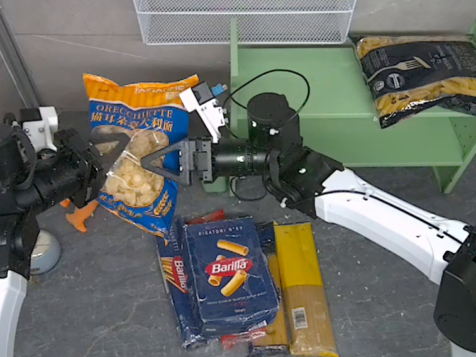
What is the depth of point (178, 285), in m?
0.88
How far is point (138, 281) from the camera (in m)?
0.92
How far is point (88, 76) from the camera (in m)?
0.72
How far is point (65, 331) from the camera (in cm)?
86.9
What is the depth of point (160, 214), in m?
0.67
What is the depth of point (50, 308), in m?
0.90
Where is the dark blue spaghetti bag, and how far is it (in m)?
(276, 342), 0.823 m
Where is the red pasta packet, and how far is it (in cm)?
(229, 342), 83.4 cm
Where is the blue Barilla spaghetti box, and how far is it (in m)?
(204, 244), 0.876 m
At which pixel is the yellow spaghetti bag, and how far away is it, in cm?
(310, 334), 83.3 cm
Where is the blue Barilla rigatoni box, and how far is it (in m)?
(234, 280), 0.836 m
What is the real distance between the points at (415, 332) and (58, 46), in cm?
100.3
